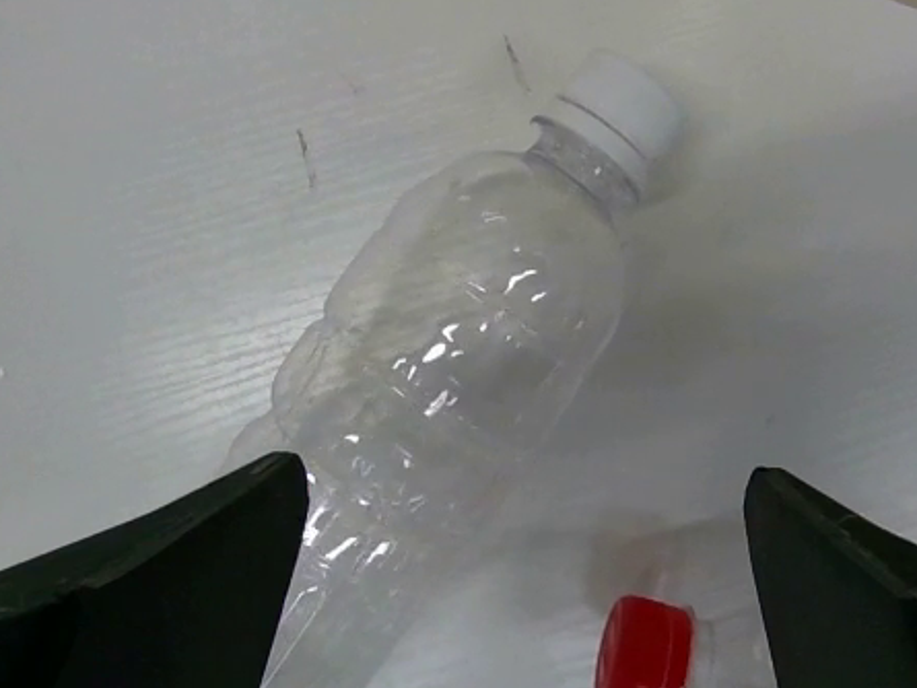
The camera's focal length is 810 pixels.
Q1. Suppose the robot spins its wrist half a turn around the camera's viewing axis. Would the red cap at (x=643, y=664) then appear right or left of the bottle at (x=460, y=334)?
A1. left

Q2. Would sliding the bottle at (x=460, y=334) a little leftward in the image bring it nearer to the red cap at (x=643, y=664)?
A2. no

